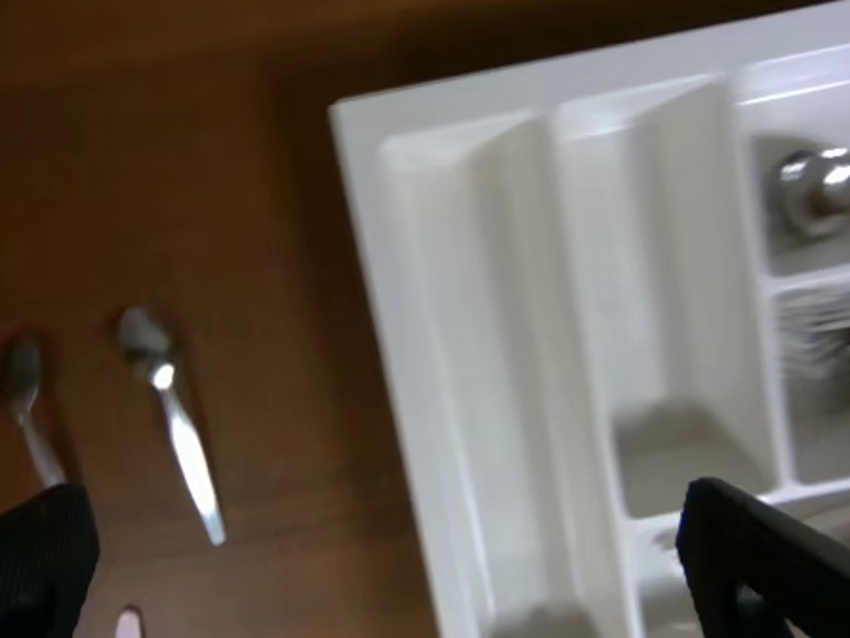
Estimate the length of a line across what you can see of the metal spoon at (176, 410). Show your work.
Real span: about 11.1 cm
Endpoints: (129, 307), (215, 493)
Span in pixels = sqrt((215 - 129)^2 + (493 - 307)^2) = 205 px
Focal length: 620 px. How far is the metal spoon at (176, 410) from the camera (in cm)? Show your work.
Distance = focal length * real span / span in pixels = 620 * 11.1 / 205 = 33.6 cm
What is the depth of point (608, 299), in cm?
32.6
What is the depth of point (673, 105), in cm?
29.3
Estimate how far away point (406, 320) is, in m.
0.282
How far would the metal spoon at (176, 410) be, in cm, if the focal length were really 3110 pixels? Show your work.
Distance = focal length * real span / span in pixels = 3110 * 11.1 / 205 = 168.4 cm
